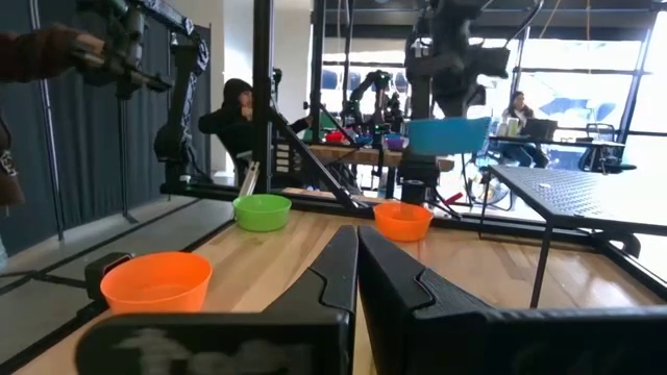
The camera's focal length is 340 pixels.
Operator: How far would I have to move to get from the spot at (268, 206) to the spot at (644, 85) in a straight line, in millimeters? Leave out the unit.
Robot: 4497
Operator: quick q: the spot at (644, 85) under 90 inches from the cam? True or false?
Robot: false
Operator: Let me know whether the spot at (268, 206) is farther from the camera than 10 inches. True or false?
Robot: true
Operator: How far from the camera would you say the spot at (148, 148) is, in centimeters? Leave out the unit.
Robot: 295.3
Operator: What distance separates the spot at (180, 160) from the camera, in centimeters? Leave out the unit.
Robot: 84.5
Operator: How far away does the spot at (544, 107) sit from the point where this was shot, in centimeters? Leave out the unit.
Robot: 374.2
